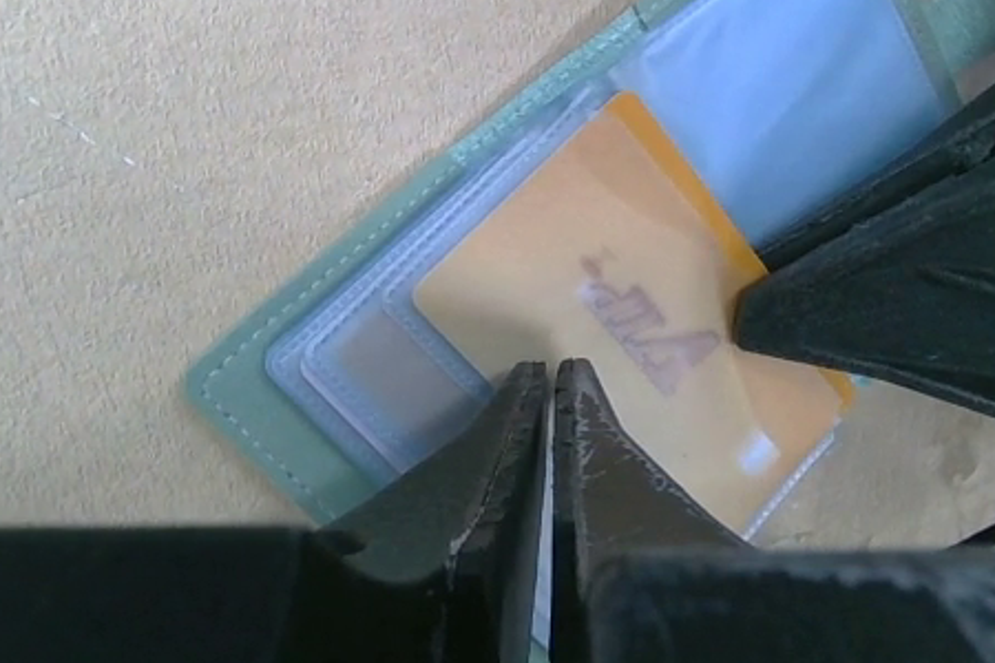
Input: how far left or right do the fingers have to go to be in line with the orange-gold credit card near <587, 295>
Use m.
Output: 0.006 to the right
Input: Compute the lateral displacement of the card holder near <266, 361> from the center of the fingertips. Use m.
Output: 0.047 to the left
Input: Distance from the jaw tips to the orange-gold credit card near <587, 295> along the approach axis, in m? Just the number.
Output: 0.018
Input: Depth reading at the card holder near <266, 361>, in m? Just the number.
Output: 0.142
